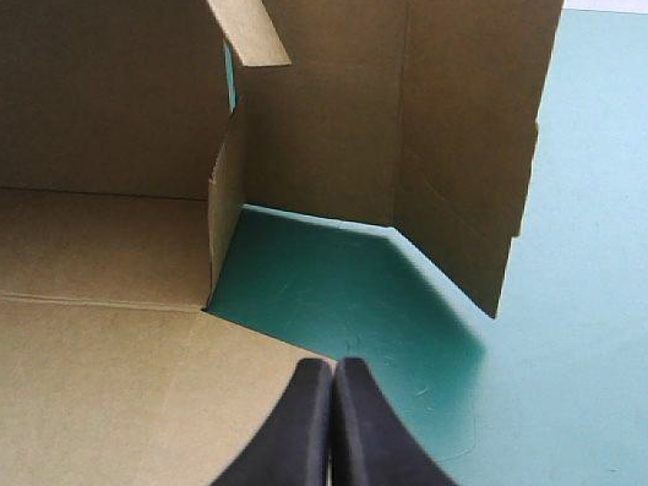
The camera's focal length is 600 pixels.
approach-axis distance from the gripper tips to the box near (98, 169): 291 millimeters
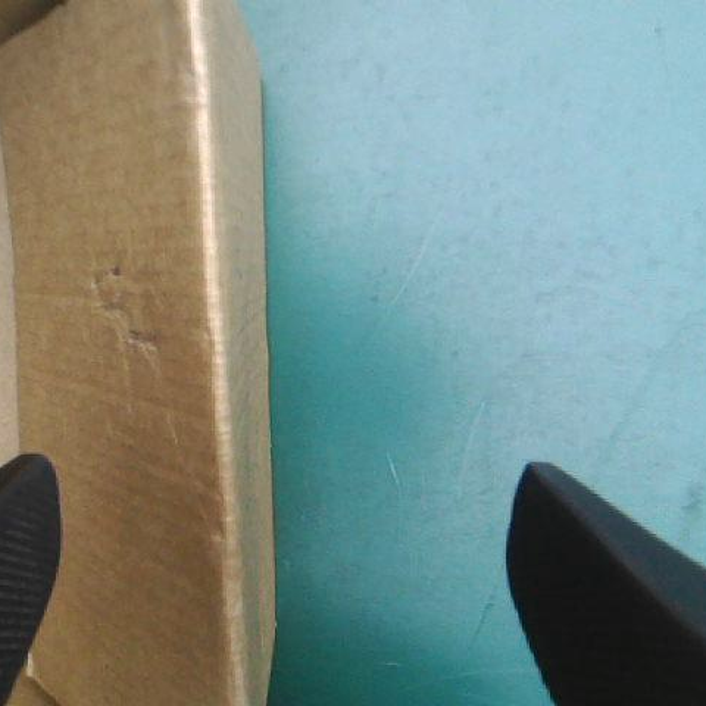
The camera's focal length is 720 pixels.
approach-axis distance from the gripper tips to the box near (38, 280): 77 millimeters
